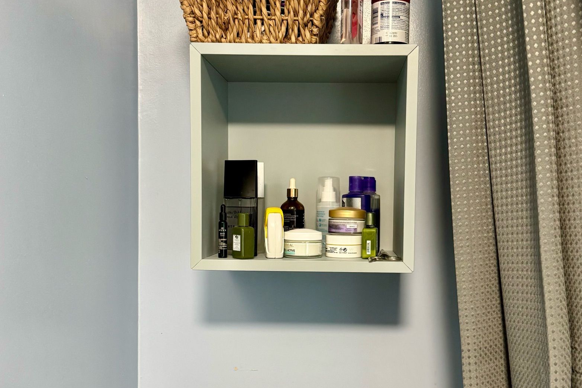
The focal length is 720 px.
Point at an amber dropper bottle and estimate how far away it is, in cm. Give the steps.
Pixel: (293, 208)
Opposite edges: (291, 177), (293, 228)
Size in the image = √((293 - 291)² + (228 - 177)²) = 51 px
True size ≈ 8.7 cm
Depth = focal length · true size / size in the image = 720 · 8.7 / 51 = 122.8 cm
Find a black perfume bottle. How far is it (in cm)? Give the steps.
Pixel: (241, 195)
Opposite edges: (239, 160), (254, 255)
Size in the image = √((254 - 239)² + (255 - 160)²) = 96 px
True size ≈ 15.9 cm
Depth = focal length · true size / size in the image = 720 · 15.9 / 96 = 119.2 cm
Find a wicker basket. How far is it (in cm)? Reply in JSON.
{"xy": [257, 5], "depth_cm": 112.3}
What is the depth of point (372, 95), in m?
1.328
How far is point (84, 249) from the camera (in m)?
1.144
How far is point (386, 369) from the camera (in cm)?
136.1
